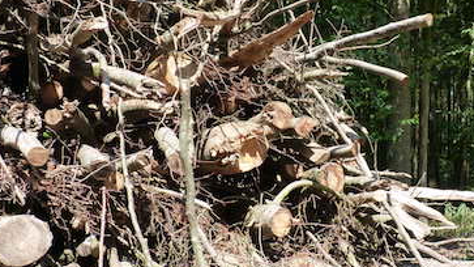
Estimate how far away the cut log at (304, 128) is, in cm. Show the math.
Opposite edges: (290, 124), (319, 124)
Actual size ≈ 18.4 cm
Size in the image = 319 − 290 = 29 px
Focal length ≈ 600 px
Distance from the camera = focal length × actual size / size in the image = 600 × 18.4 / 29 = 380.7 cm
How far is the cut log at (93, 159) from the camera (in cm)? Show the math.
Opposite edges: (77, 151), (114, 170)
Actual size ≈ 22.5 cm
Size in the image = √((114 − 77)² + (170 − 151)²) = 42 px
Distance from the camera = focal length × actual size / size in the image = 600 × 22.5 / 42 = 321.4 cm
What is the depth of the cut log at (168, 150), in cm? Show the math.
Opposite edges: (161, 127), (180, 174)
Actual size ≈ 29.1 cm
Size in the image = √((180 − 161)² + (174 − 127)²) = 51 px
Distance from the camera = focal length × actual size / size in the image = 600 × 29.1 / 51 = 342.4 cm
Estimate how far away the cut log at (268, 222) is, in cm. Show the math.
Opposite edges: (244, 220), (293, 220)
Actual size ≈ 28.9 cm
Size in the image = 293 − 244 = 49 px
Distance from the camera = focal length × actual size / size in the image = 600 × 28.9 / 49 = 353.9 cm
